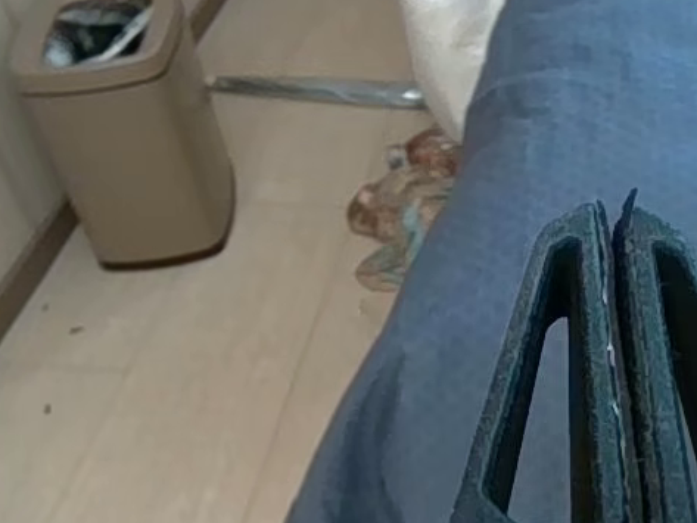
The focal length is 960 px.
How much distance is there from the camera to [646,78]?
0.42 metres

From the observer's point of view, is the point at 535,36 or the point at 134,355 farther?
the point at 134,355

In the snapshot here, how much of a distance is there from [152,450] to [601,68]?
70.7 centimetres

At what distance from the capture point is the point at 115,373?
1084 millimetres

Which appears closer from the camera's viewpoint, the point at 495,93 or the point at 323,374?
the point at 495,93

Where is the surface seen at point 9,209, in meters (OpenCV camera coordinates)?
(-0.371, -0.057, 1.163)

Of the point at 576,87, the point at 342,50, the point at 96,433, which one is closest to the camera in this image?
the point at 576,87

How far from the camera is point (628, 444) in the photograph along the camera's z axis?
0.290ft

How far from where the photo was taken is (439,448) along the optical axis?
379mm

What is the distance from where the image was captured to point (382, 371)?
0.39m

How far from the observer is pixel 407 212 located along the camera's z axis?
116.9 centimetres

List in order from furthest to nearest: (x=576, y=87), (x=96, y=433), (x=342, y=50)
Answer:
(x=342, y=50)
(x=96, y=433)
(x=576, y=87)

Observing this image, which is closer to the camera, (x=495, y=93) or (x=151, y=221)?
(x=495, y=93)

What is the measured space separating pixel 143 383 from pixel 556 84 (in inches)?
28.82

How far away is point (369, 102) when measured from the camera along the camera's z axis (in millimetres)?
1365

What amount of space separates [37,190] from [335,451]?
2.875ft

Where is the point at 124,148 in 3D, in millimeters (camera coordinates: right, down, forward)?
(-233, -121, 1091)

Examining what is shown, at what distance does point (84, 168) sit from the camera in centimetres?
110.6

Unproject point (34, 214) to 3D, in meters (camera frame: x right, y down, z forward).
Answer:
(-0.355, -0.054, 1.198)

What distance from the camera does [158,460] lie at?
997 mm

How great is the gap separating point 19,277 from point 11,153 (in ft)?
0.46

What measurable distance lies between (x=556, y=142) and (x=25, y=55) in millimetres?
812

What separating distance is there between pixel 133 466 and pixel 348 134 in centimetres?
54.0
